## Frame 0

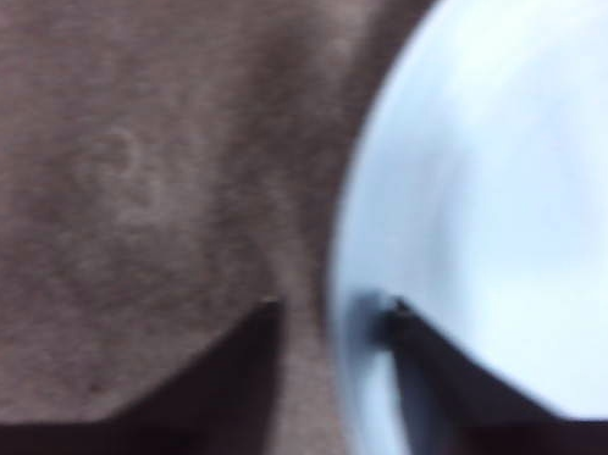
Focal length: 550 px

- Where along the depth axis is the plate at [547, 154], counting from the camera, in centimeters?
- 13.3 cm
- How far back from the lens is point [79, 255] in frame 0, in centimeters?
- 13.3 cm
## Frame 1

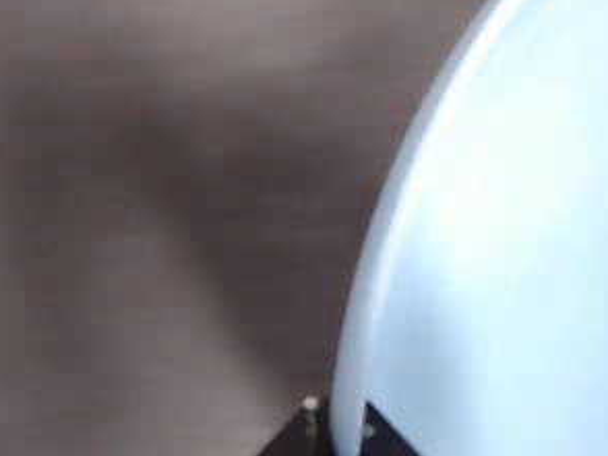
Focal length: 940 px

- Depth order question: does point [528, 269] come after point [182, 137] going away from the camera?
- No
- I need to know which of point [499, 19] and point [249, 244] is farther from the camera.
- Point [249, 244]
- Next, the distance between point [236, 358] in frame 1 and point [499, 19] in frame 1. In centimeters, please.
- 16.9 cm
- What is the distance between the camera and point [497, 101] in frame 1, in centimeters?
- 14.9 cm
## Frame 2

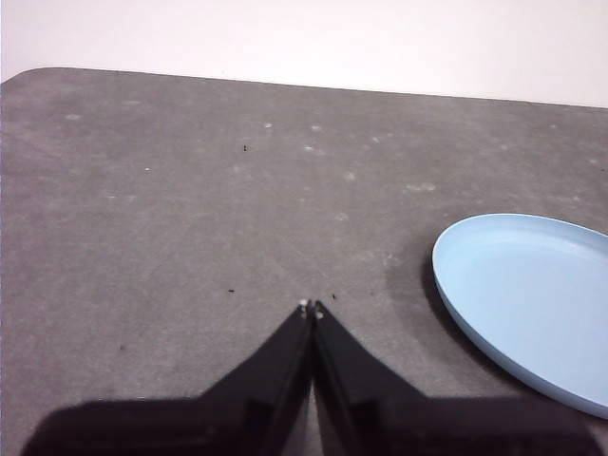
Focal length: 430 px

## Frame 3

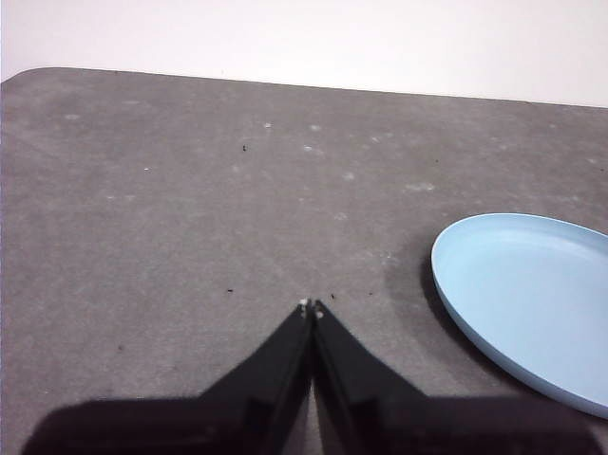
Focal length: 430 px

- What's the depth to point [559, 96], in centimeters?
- 80.4 cm
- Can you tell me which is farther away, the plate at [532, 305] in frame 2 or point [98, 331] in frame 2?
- The plate at [532, 305] in frame 2
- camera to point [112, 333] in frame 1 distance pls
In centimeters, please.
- 27.9 cm
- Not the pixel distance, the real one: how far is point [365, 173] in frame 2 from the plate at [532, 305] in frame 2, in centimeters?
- 22.6 cm
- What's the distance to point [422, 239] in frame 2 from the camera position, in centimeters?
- 38.1 cm
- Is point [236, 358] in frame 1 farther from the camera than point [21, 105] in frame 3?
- No
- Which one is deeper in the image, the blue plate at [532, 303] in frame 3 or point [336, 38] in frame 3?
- Point [336, 38] in frame 3
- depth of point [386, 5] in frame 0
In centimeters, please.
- 13.4 cm
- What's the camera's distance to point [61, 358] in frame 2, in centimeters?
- 23.9 cm
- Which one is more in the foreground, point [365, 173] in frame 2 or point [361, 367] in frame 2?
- Point [361, 367] in frame 2
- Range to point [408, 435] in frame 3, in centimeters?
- 5.2 cm
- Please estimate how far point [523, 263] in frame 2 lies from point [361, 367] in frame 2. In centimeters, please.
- 31.3 cm
